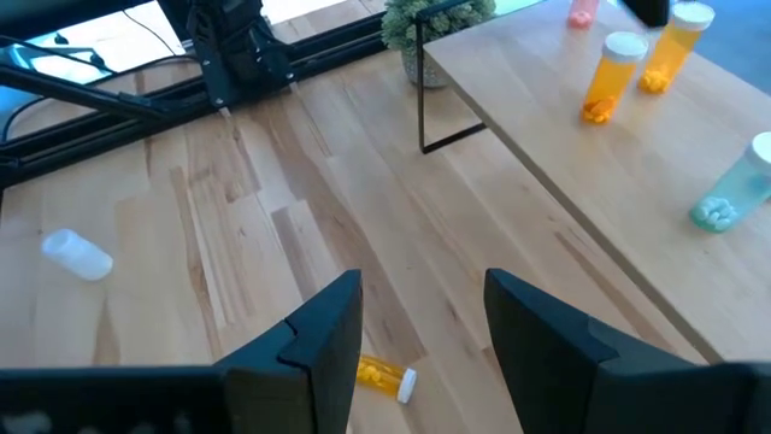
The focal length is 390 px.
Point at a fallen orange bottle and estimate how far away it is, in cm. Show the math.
Pixel: (384, 379)
Opposite edges: (381, 391), (390, 363)
Size in pixels = √((390 − 381)² + (391 − 363)²) = 29 px
True size ≈ 2.5 cm
Depth = focal length × true size ÷ size in pixels = 390 × 2.5 ÷ 29 = 33.6 cm
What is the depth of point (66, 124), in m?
0.56
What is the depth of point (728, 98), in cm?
30.3
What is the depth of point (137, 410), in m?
0.04
